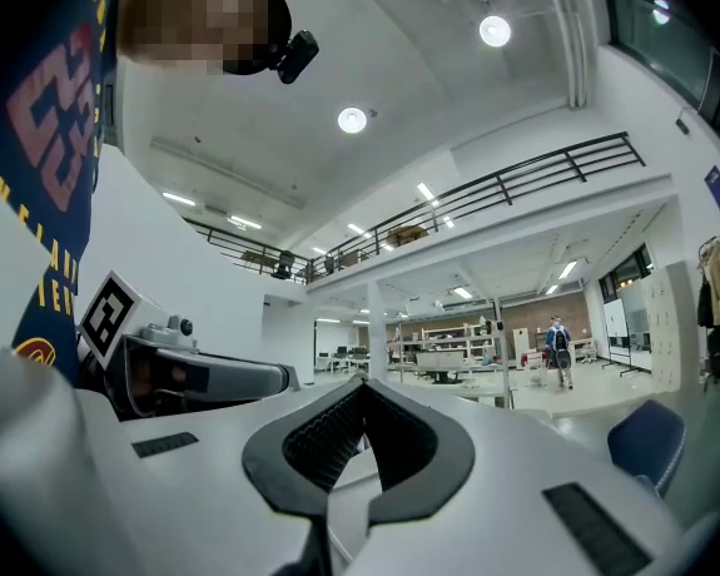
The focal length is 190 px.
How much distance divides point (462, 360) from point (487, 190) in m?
2.77

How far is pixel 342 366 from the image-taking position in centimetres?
713.3

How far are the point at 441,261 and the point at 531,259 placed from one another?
217.9 cm

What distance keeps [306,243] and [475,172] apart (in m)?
6.11

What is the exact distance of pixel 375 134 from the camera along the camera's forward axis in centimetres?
375.1

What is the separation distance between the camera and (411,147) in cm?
356.7

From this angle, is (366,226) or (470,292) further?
(366,226)

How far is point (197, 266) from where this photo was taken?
2154 millimetres

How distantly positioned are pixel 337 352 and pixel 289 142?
6790 mm

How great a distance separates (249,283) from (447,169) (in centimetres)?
511.6

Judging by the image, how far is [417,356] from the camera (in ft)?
9.46

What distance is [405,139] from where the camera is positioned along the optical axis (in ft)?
11.72

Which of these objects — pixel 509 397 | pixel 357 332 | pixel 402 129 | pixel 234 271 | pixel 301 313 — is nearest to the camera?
pixel 509 397

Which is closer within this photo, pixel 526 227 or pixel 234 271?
pixel 526 227

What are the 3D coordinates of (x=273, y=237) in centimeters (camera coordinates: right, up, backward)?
(-358.6, 210.2, -734.0)

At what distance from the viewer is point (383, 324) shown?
3.49 metres

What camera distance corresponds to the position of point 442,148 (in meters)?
3.26

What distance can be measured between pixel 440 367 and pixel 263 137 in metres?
6.11

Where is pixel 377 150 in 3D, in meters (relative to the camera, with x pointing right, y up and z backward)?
(0.418, 3.360, -4.028)

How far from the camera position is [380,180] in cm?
422.1

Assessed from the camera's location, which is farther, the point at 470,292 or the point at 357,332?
the point at 357,332

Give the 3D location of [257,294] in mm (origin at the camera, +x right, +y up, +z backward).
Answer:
(-1736, -117, -2985)

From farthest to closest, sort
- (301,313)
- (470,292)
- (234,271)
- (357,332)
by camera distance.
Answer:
(357,332) → (301,313) → (470,292) → (234,271)
